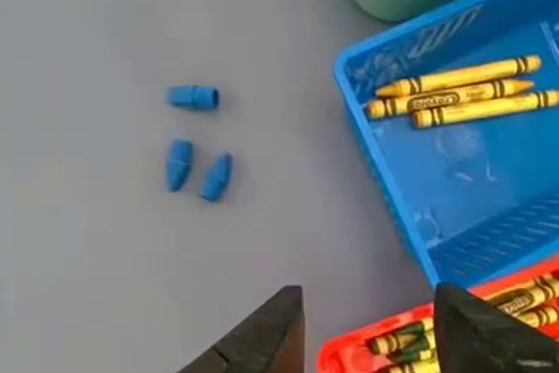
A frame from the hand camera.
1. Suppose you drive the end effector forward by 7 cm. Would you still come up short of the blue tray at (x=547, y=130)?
Yes
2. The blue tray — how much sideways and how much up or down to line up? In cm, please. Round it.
Needs 11 cm to the right and 2 cm up to point at the blue tray.
